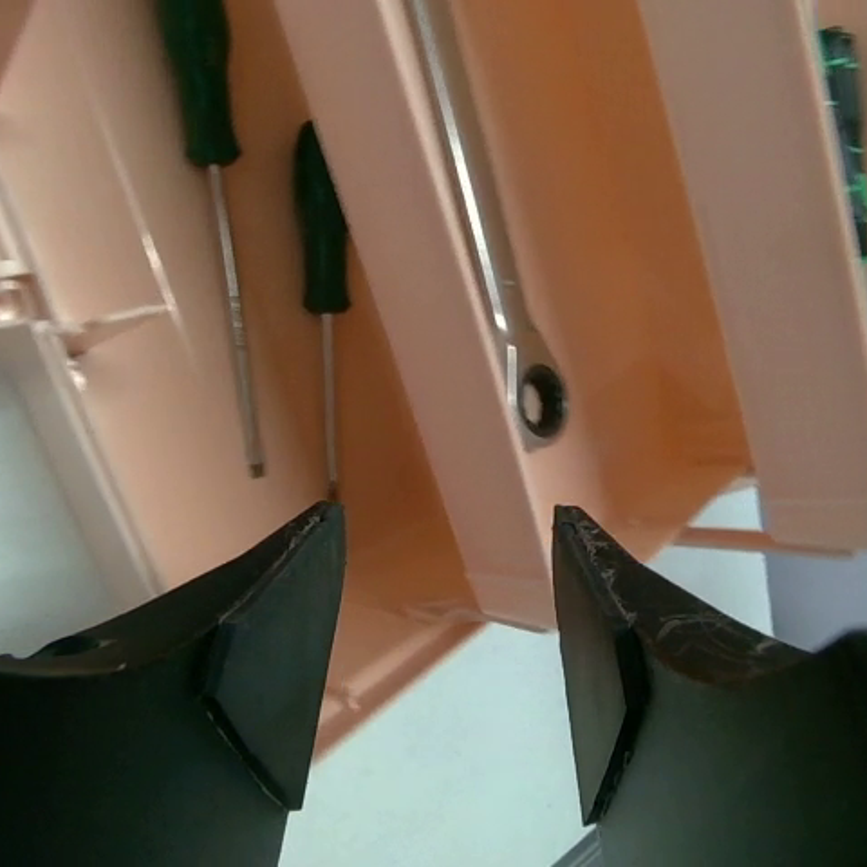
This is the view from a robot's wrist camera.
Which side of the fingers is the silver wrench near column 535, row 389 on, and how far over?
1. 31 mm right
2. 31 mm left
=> 1
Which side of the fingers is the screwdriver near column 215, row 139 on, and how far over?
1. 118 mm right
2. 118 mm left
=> 2
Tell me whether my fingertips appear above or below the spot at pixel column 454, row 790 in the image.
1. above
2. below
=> 1
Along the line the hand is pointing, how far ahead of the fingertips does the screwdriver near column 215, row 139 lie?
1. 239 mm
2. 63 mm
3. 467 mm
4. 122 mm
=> 1
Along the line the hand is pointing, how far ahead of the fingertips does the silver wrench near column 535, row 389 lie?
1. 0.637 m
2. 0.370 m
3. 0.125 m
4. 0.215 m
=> 3
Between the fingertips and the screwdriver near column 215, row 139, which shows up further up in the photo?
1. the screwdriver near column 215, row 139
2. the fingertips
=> 1
